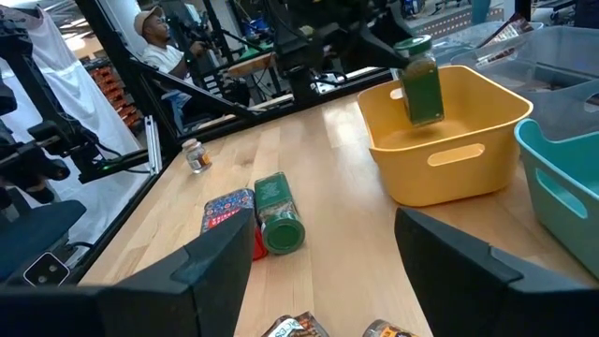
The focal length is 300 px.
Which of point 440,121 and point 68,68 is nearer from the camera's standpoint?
point 440,121

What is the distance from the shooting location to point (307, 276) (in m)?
0.293

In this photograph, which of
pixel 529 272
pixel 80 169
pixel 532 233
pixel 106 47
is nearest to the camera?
pixel 529 272

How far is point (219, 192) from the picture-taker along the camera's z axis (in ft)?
1.713

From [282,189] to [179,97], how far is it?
0.539 m

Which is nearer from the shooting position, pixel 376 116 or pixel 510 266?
pixel 510 266

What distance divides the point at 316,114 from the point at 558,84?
41.3 cm

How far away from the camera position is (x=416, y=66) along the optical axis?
369 millimetres

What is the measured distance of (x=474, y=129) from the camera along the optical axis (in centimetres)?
38.8

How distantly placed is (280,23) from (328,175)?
0.366m

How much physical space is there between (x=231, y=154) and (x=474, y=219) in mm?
487

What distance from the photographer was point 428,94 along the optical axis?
1.266 ft

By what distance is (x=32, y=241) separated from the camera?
1422 millimetres

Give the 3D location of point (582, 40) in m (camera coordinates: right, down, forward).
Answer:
(0.360, -0.160, 0.377)

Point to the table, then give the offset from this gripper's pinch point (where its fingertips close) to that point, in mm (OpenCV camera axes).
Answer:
(323, 187), offset (27, 8, 310)

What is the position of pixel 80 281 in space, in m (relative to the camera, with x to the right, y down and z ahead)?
(-0.307, 0.161, 0.428)

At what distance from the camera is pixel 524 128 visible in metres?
0.246

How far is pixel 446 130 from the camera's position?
0.424 meters
